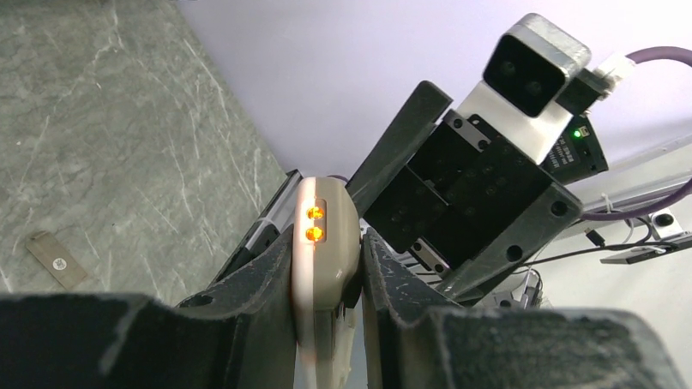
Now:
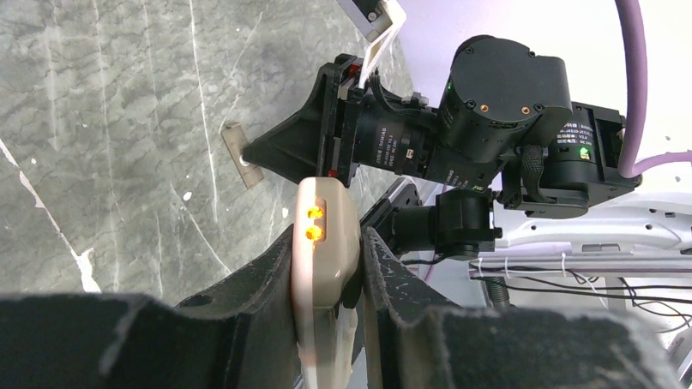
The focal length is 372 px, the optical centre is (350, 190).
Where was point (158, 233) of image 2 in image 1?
out of view
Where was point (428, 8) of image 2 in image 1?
[251, 58]
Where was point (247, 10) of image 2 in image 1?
[28, 120]
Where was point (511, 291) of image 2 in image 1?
hidden
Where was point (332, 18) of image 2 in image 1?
[142, 95]
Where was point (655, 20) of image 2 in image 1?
[431, 46]
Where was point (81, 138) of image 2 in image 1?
out of view
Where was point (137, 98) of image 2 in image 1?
out of view
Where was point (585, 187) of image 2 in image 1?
moved
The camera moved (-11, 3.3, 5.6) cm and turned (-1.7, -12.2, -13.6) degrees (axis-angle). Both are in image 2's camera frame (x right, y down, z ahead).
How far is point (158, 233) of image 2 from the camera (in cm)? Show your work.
Match in image 1: out of view, so can't triangulate
Estimated depth: about 26.4 cm
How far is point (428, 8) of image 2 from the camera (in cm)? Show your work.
Match in image 1: (251, 58)
Lens distortion: small
Without the rotation = (251, 58) rotated by (1.7, 12.2, 13.6) degrees = (365, 39)
Shift in x = 365 - 428 = -63 px
Pixels from centre = 365 - 350 = 15 px
Depth = (focal length * move right - pixels from centre * move ahead) / shift = (372 * (-11) - 15 * 5.6) / (-63) = (-4092 - 84) / (-63) = -4176 / (-63) = 66.3 cm
